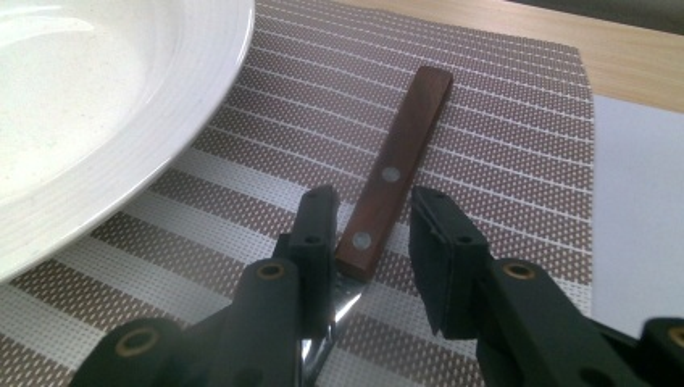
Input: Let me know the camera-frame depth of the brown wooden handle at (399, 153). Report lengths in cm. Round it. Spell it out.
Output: Eleven centimetres
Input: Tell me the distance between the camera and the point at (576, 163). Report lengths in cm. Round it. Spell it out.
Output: Thirteen centimetres
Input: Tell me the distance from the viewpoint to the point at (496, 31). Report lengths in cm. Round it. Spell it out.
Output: Twenty centimetres
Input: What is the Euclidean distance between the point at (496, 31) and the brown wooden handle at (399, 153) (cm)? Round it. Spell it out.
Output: Fourteen centimetres
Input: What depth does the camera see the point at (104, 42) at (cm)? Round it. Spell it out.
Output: Sixteen centimetres
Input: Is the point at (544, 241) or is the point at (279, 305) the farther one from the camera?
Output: The point at (544, 241)
